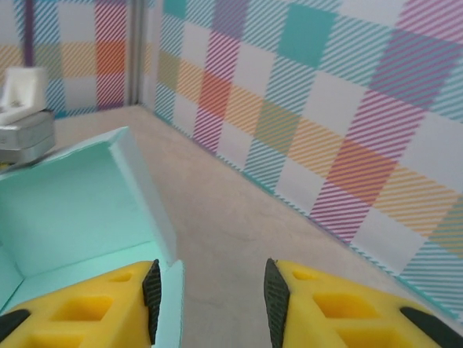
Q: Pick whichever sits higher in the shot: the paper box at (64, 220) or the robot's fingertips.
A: The paper box at (64, 220).
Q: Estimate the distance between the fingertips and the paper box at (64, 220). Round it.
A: 20 centimeters.
